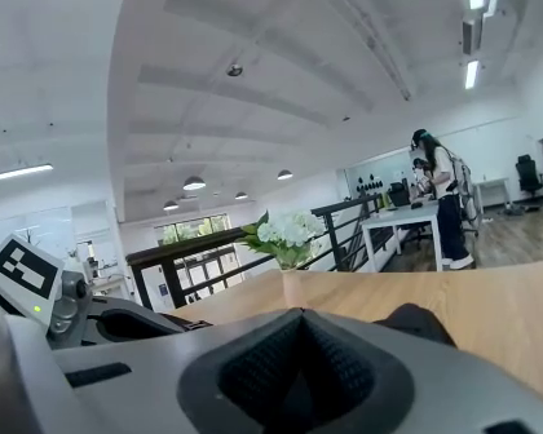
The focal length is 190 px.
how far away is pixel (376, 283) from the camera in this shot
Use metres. 0.517 metres
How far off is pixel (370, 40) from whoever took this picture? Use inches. 85.1 inches
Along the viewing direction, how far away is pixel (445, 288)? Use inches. 13.4 inches
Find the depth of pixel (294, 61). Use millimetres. 2753 millimetres
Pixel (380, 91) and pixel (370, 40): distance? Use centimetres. 197.8 centimetres
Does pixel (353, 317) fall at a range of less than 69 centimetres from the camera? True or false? true
